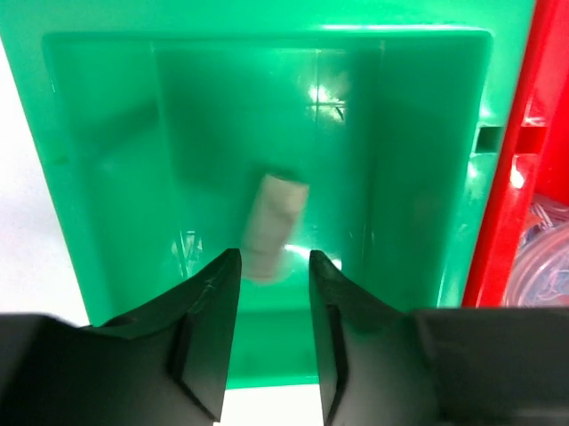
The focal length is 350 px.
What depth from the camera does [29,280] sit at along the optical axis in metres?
0.182

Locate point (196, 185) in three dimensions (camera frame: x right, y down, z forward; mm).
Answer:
(-42, -15, 164)

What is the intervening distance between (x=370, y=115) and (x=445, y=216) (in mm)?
74

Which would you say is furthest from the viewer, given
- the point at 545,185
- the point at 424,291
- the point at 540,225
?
the point at 545,185

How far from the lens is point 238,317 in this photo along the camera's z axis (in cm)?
19.7

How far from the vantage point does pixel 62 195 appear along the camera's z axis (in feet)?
0.292

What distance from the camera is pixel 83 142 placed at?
0.088 m

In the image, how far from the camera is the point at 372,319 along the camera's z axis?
7.3cm

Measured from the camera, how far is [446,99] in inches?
3.64

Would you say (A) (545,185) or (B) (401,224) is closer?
(B) (401,224)

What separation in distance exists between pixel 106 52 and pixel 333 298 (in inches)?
3.73

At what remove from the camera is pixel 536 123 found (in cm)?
8.3

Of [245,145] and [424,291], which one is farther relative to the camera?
[245,145]

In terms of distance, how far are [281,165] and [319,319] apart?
0.265 ft

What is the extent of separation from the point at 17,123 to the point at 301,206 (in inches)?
5.21

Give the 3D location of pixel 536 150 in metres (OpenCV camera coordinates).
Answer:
(0.062, -0.017, 0.085)

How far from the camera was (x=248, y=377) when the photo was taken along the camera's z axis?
0.170 meters

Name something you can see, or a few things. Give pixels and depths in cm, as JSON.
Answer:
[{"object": "beige block", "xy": [276, 216], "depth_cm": 17.3}]
